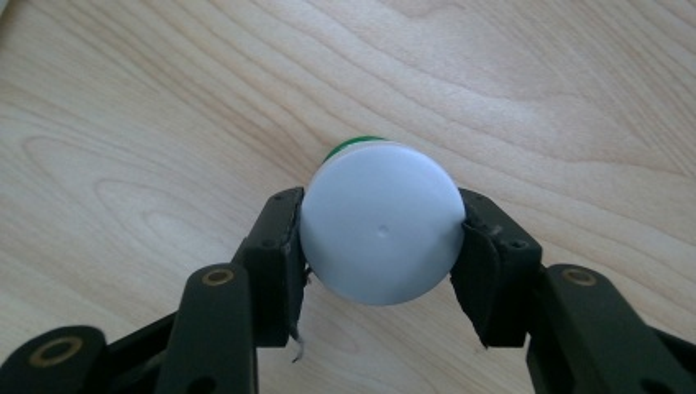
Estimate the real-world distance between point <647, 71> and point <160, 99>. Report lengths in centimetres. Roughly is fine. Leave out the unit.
18
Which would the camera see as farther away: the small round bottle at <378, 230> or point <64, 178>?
point <64, 178>
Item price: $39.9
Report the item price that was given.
The item price is $39.9.
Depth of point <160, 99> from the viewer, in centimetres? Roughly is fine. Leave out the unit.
13
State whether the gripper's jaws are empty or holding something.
The gripper's jaws are holding a round-topped container.
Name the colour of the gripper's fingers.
Black
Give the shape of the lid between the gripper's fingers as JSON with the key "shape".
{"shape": "round"}
